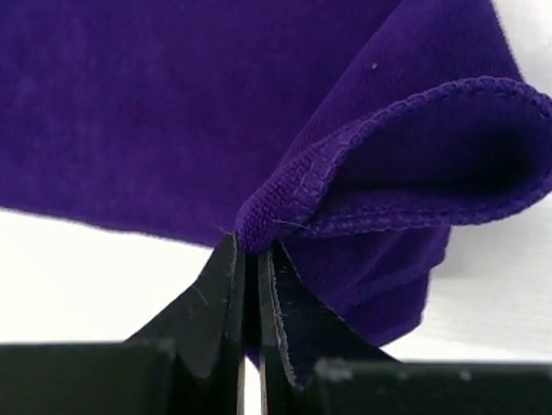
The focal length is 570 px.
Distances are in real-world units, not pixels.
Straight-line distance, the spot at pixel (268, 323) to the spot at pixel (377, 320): 133 mm.
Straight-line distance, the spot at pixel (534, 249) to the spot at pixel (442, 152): 87 mm.
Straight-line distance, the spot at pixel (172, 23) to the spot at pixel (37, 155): 107 mm.
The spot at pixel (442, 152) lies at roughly 177 mm from the camera.
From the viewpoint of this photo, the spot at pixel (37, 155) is 291 mm away.
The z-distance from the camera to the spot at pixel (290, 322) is 90 mm.
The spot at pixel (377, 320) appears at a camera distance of 214 mm.
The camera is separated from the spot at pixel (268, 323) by 89 mm.
